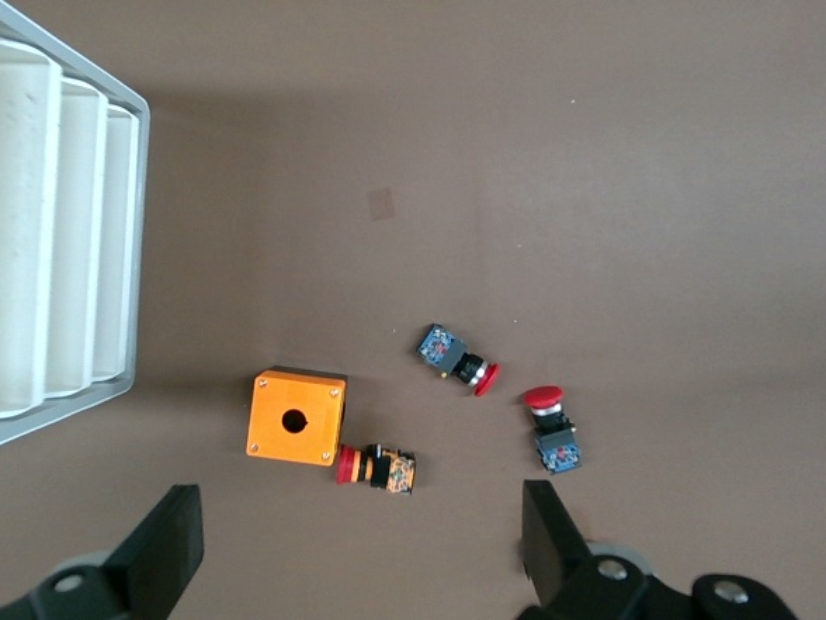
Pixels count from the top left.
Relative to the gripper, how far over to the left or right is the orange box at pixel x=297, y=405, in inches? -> 3.2 inches left
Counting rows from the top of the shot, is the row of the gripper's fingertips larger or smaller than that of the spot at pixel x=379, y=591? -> smaller
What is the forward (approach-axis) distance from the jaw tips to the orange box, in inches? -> 12.2 inches
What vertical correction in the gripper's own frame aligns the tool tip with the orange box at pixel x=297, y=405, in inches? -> 2.7 inches down
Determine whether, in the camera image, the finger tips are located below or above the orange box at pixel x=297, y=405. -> below
